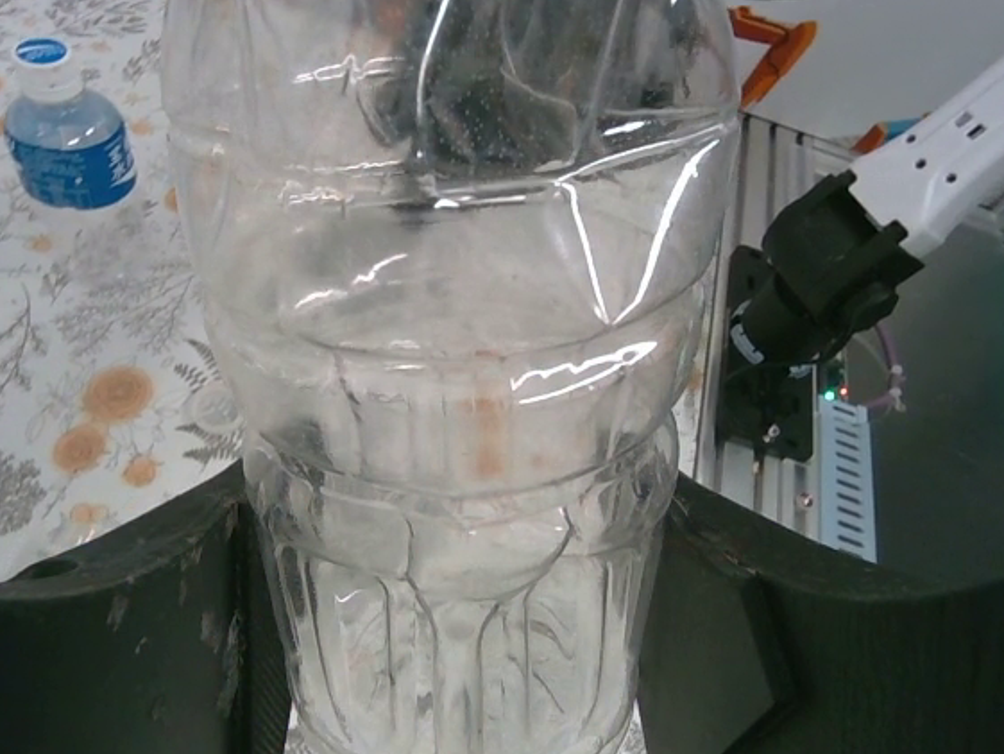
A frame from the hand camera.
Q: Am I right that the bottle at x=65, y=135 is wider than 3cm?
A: yes
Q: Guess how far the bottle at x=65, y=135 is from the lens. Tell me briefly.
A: Along the camera's viewing axis, the bottle at x=65, y=135 is 39.0cm out.
